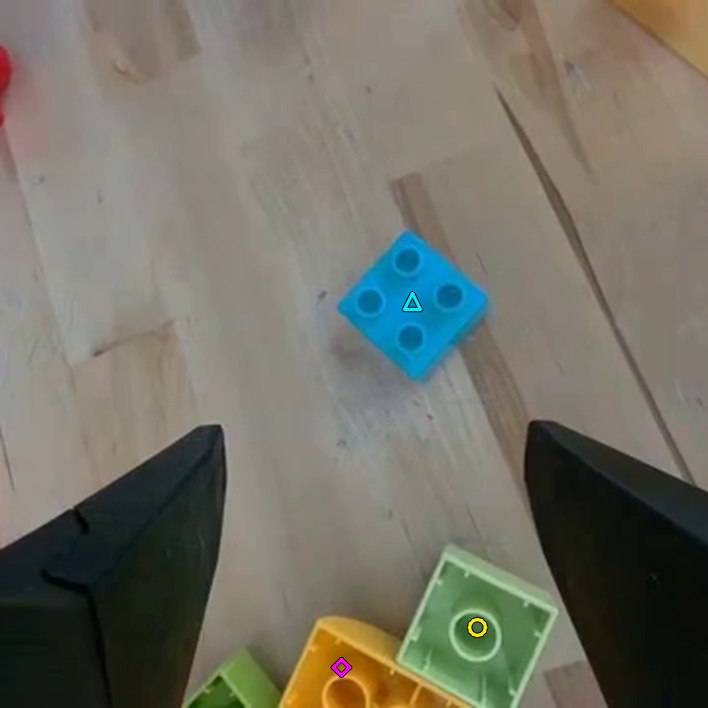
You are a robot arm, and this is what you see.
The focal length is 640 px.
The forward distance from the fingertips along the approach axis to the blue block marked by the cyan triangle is 8.2cm.
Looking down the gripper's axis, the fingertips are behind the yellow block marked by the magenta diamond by 3.8cm.
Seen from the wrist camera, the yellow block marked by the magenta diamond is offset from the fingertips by 0.7cm left.
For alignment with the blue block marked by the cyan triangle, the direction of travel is right.
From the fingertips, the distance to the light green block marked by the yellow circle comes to 8.6cm.
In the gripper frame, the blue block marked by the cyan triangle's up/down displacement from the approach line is 0.4cm up.
